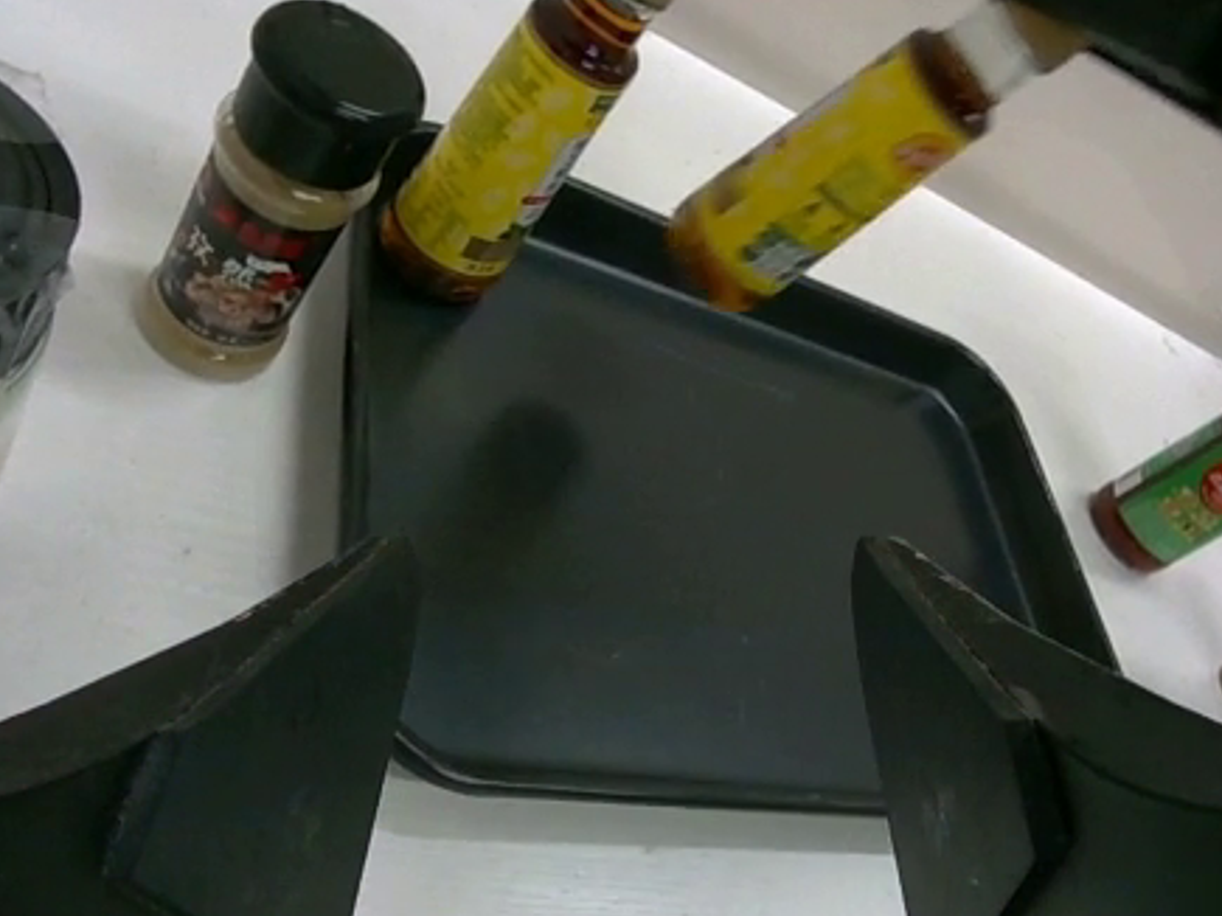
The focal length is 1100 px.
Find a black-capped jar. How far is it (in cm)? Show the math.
Pixel: (327, 99)
Opposite edges: (207, 161), (345, 224)
Apparent size = sqrt((345 - 207)**2 + (224 - 161)**2) = 152 px
Physical size ~ 3.5 cm
Distance = focal length * physical size / apparent size = 1100 * 3.5 / 152 = 25.3 cm
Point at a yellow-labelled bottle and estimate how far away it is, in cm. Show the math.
Pixel: (546, 94)
Opposite edges: (498, 52), (603, 122)
Apparent size = sqrt((603 - 498)**2 + (122 - 52)**2) = 126 px
Physical size ~ 3.7 cm
Distance = focal length * physical size / apparent size = 1100 * 3.7 / 126 = 32.3 cm
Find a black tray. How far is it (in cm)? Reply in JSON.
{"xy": [633, 479], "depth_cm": 38.8}
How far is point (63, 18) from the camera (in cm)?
34.6
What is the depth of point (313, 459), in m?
0.313
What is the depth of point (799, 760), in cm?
36.0
